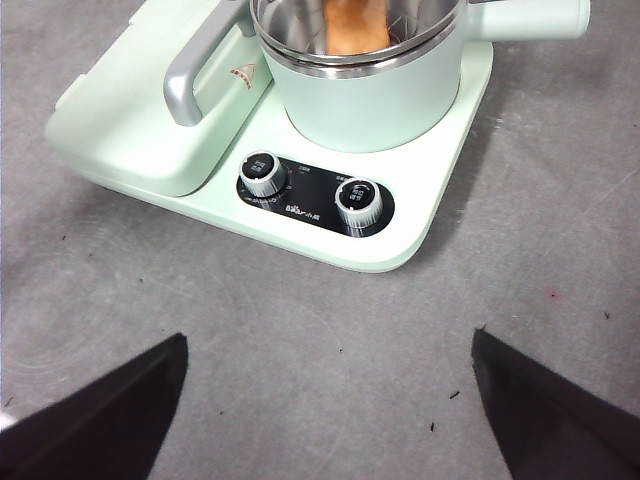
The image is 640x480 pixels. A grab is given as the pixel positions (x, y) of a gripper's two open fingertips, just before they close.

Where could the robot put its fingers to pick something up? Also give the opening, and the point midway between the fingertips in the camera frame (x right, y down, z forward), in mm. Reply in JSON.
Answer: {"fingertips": [[325, 214], [394, 198]], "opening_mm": 54, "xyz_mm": [24, -24, 344]}

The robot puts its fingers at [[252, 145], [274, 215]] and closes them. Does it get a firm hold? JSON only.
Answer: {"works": true}

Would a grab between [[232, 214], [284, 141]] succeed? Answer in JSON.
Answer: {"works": false, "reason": "blocked"}

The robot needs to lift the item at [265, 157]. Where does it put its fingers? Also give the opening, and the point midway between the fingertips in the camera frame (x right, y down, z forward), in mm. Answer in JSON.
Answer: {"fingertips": [[250, 149], [280, 209]], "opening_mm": 71, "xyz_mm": [-53, -50, 374]}

